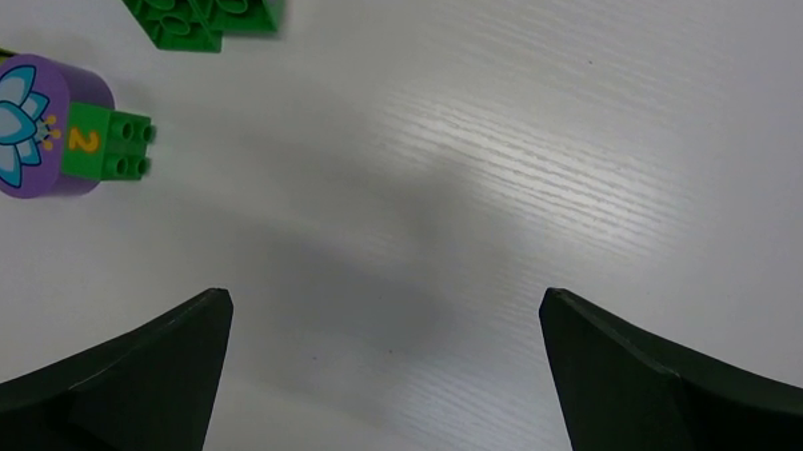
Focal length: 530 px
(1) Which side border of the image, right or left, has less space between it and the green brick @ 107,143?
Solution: left
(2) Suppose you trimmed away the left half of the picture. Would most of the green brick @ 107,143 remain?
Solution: no
